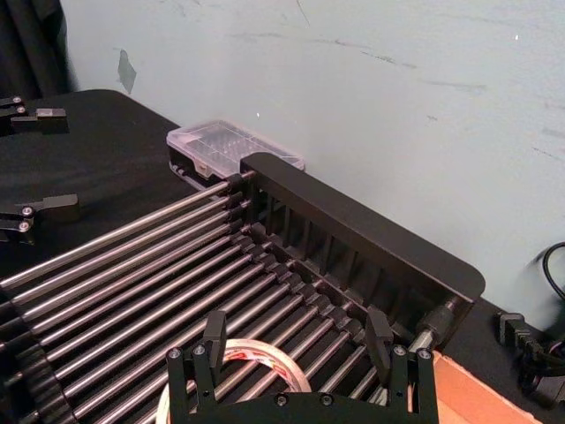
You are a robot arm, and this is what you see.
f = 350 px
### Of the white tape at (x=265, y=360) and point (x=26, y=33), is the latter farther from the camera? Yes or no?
yes

